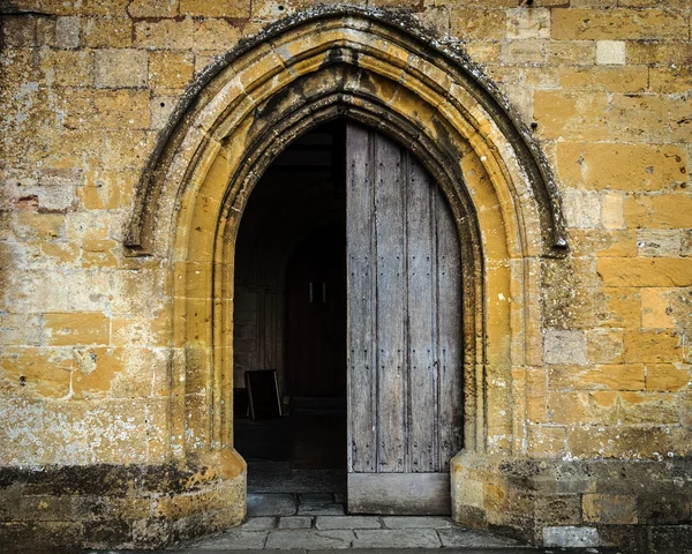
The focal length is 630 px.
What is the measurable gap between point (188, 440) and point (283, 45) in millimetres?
2475

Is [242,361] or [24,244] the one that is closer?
[24,244]

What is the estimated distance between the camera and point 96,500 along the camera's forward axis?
12.0 ft

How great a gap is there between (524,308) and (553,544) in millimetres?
1378

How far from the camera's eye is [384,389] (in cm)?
426

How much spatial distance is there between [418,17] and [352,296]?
1819 mm

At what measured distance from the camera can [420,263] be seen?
14.0ft

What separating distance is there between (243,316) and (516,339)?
5.25 metres

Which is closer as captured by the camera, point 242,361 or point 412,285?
point 412,285

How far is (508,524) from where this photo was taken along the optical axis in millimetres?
3775

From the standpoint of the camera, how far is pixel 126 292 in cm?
379

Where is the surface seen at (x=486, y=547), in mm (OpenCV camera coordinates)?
(803, 1550, 3635)

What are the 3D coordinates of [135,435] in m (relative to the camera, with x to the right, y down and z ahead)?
(-1.24, 0.93, 3.74)

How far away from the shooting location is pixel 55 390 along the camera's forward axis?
3.74 meters

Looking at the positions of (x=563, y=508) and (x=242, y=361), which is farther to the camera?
(x=242, y=361)

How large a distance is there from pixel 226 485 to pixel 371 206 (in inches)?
79.8

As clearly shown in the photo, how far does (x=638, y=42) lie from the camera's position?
3.94m

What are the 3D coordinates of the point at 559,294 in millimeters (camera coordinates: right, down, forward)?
(1302, 109, 3859)

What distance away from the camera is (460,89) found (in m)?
3.92

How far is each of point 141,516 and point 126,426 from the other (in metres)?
0.52

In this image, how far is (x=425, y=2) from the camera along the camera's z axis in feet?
13.0
